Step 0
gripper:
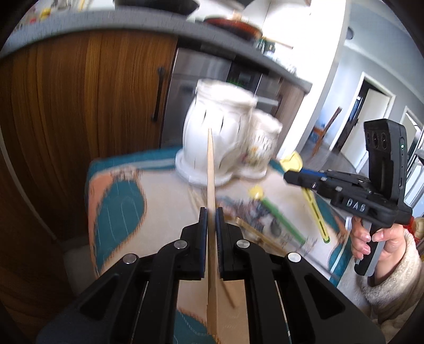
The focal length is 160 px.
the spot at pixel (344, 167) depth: 233.8 cm
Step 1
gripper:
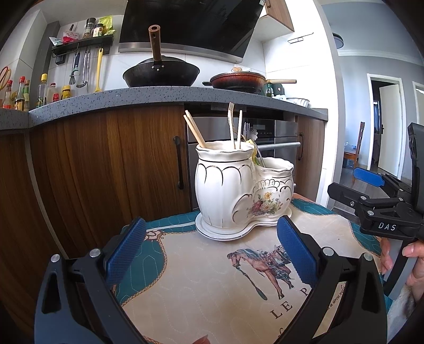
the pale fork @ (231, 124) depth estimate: 26.8 cm
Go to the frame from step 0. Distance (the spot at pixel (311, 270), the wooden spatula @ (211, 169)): 12.0 cm
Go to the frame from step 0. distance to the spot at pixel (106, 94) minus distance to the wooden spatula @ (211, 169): 12.7 cm
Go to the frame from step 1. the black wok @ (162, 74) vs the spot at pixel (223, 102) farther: The black wok @ (162, 74)
